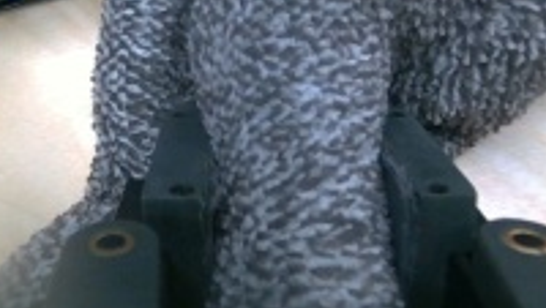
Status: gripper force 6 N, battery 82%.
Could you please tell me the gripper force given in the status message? The gripper force is 6 N.
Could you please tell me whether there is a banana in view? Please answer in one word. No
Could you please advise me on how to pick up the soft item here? Grip a thick fold of it gently but firmly, then lift slowly so it doesn't slip or snag.
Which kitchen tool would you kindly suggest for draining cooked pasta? A colander
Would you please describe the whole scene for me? A fuzzy, mottled grey fabric item fills much of the view, with part of it lying between the dark gripper fingers. It rests on a pale surface, and the picture is slightly blurry.
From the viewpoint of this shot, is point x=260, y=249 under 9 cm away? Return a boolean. True
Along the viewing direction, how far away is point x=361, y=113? Approx. 6.8 cm
